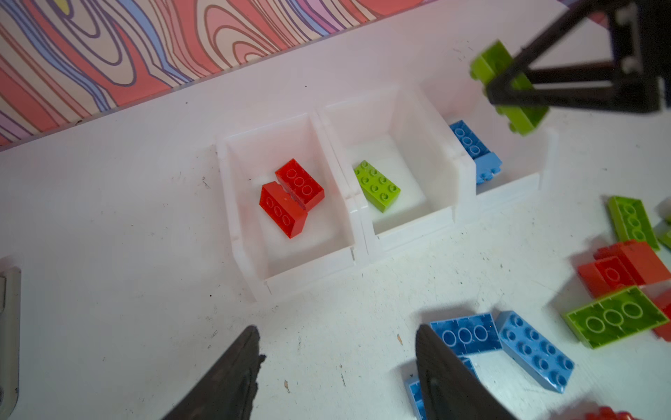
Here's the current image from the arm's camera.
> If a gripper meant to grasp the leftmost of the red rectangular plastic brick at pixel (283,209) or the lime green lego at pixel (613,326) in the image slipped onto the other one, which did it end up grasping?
the lime green lego
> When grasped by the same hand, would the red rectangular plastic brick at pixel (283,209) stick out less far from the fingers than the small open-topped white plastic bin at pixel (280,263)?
yes
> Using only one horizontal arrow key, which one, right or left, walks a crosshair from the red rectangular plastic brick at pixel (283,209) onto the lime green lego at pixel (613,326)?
right
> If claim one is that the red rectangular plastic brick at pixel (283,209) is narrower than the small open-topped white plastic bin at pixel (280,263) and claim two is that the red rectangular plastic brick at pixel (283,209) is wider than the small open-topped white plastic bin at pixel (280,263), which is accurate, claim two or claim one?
claim one
